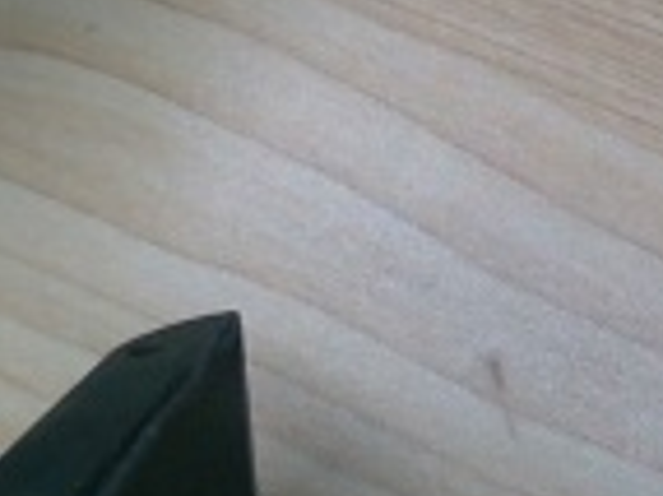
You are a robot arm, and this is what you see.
Say which is more distant from the camera: the point at (507, 470) or the point at (363, 48).
the point at (363, 48)
What's the distance from my viewpoint to the point at (600, 71)?
approx. 13.1 centimetres
From the camera, how far is the point at (81, 336)?
approx. 12.1 centimetres
Report the depth value at the point at (507, 266).
approx. 11.7 centimetres
From the point at (600, 71), how far is the point at (507, 470)?
approx. 5.7 centimetres
What is the direct line distance between the point at (465, 442) and the point at (363, 48)?
approx. 5.9 centimetres
